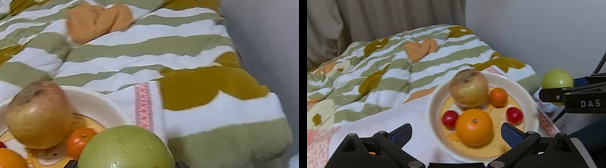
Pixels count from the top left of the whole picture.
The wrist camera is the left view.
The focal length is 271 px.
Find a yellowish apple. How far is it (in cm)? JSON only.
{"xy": [39, 119], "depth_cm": 24.7}
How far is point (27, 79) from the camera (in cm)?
64.0
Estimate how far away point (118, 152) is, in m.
0.118
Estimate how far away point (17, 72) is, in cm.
63.9
